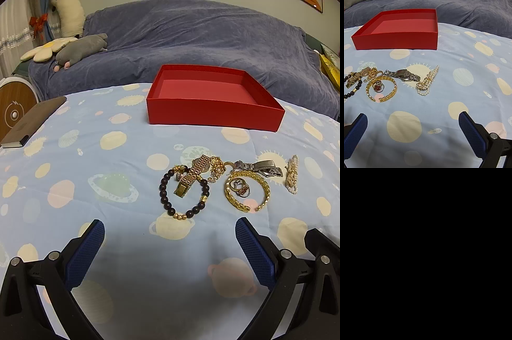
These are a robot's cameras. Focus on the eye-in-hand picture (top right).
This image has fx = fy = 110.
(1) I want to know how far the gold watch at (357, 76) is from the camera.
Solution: approximately 20.6 cm
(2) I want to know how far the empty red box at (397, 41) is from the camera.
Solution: approximately 25.6 cm
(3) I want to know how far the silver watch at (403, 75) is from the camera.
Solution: approximately 20.6 cm
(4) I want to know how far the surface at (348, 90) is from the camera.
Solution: approximately 18.5 cm
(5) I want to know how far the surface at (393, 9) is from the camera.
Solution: approximately 69.4 cm
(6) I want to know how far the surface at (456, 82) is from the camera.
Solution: approximately 21.4 cm
